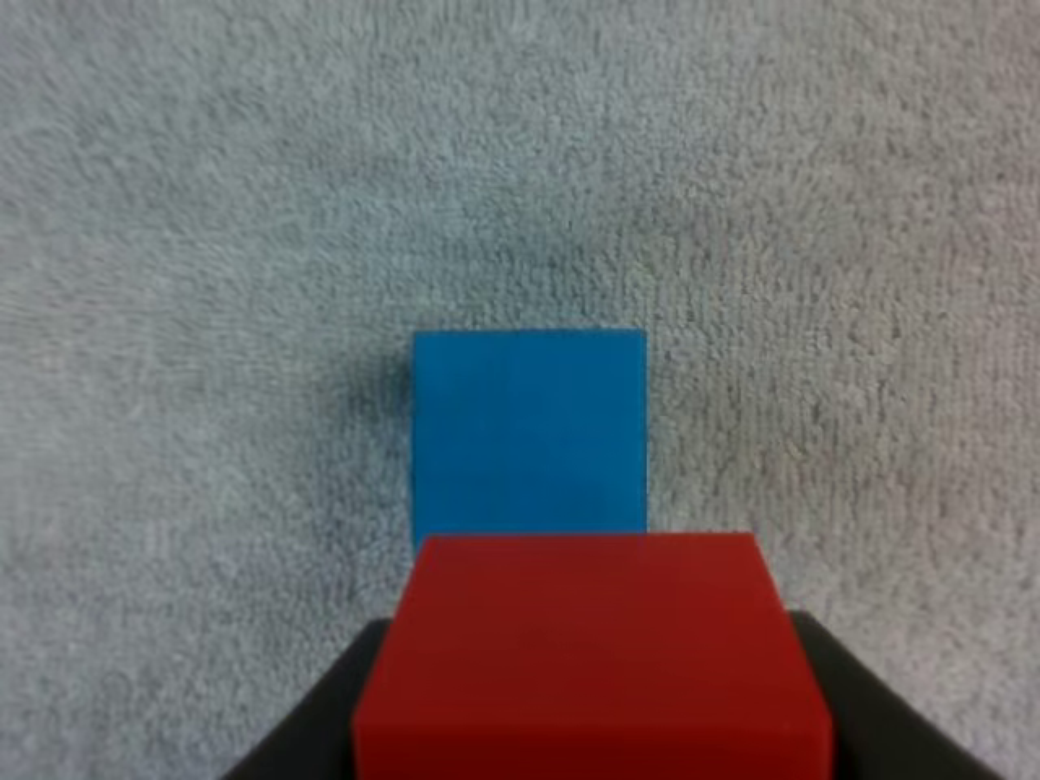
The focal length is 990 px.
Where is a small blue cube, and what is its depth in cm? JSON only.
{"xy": [528, 431], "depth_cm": 17.0}
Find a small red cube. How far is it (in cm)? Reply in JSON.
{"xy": [595, 652], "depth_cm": 9.2}
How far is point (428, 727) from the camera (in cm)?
8.2
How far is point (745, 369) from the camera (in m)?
0.21
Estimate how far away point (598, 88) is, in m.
0.21
